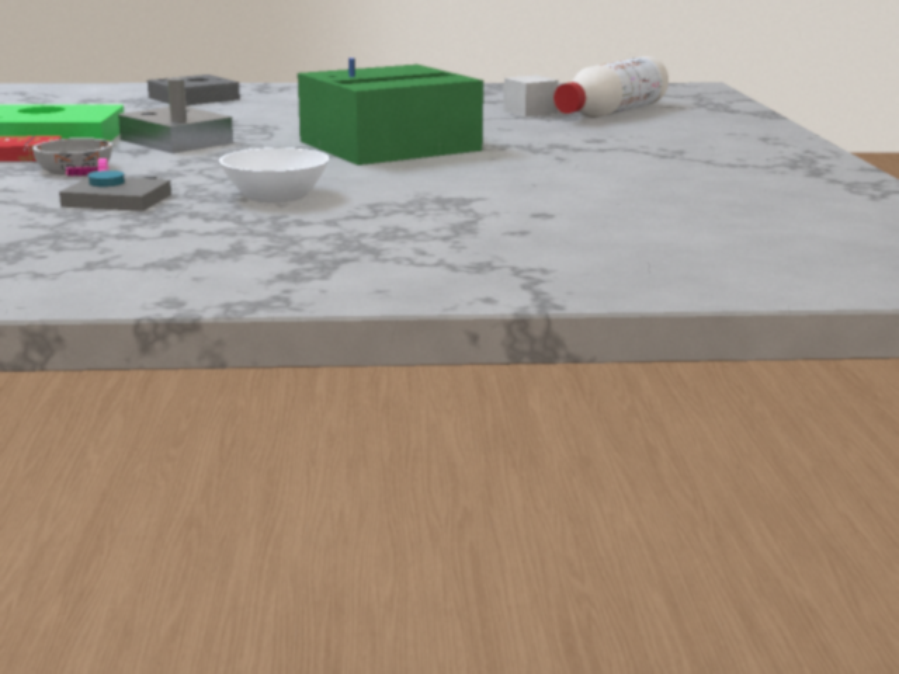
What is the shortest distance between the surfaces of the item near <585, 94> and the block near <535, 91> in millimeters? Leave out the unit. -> 15
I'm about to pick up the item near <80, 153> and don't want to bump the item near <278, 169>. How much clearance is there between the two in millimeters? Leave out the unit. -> 126
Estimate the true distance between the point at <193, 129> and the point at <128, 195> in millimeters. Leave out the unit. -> 215
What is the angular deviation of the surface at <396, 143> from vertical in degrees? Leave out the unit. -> 0
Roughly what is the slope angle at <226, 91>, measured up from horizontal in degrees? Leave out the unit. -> 90
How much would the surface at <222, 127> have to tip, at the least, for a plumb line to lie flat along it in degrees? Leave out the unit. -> 0
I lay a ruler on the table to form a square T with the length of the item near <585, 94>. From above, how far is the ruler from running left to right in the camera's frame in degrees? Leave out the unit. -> 38
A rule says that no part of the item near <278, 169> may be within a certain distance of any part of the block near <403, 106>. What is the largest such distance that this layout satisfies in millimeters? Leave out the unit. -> 79
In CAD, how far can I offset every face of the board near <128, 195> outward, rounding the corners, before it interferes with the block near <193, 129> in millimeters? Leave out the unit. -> 140
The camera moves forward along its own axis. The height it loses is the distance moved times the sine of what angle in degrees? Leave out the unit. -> 20
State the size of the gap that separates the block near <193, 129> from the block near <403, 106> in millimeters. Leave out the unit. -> 60
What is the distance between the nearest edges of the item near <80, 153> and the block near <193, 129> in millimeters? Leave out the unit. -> 60
